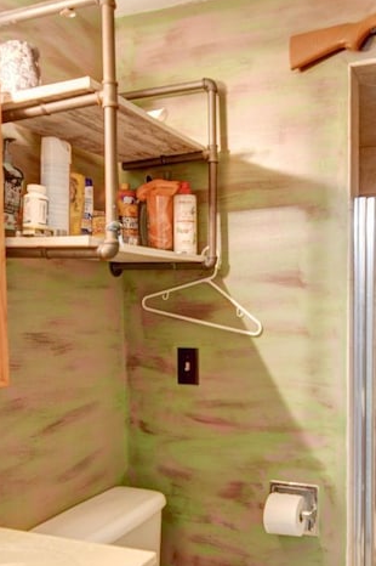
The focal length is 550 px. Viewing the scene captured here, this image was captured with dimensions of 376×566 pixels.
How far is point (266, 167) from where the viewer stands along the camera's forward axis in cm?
175

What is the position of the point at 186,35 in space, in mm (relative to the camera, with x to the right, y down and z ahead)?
(6, -779, 1881)

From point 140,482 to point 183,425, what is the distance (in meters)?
0.28

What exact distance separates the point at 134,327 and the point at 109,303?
0.42ft

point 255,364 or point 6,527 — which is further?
point 255,364

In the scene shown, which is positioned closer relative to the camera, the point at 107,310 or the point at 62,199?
the point at 62,199

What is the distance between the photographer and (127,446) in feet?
6.44

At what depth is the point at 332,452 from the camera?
5.33 ft

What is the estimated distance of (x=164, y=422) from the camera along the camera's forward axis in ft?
6.25

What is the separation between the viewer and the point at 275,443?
1.71m

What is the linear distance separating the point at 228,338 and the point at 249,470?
0.44m

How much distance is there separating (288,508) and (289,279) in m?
0.69

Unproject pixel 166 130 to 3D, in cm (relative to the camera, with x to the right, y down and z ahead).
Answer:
(-5, -41, 159)

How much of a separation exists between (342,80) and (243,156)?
0.37 m

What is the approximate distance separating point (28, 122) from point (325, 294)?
36.7 inches

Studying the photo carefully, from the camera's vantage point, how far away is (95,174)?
6.07ft

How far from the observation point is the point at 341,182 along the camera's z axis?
1644mm

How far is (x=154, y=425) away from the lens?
6.31 feet

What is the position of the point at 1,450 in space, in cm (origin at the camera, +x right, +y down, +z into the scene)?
(-47, 43, 145)

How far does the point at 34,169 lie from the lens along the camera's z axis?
1597 mm
